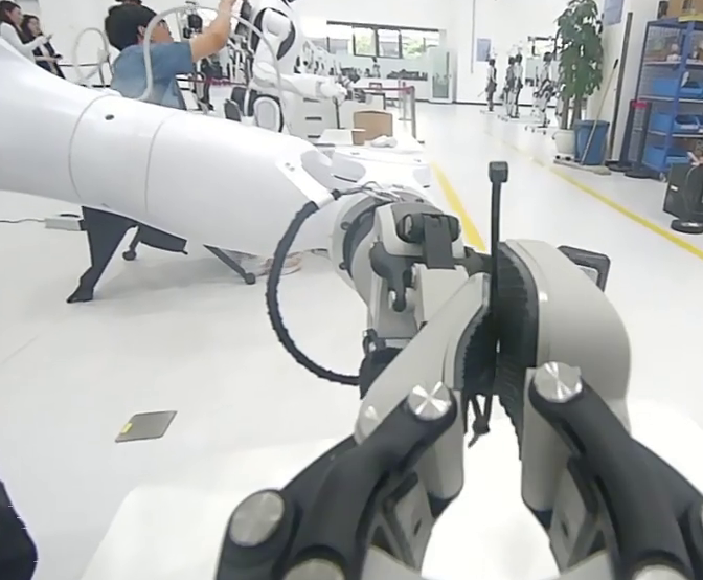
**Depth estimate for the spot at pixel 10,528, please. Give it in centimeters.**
Approximately 81.7 centimeters.

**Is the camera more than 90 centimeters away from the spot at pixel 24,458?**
Yes.

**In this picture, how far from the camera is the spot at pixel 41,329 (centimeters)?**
Approximately 235.2 centimeters.

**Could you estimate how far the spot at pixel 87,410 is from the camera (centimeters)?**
Approximately 182.0 centimeters.

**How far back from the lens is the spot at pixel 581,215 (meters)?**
Approximately 3.434 meters.

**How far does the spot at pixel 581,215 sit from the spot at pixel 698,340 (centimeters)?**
Approximately 192.9 centimeters.

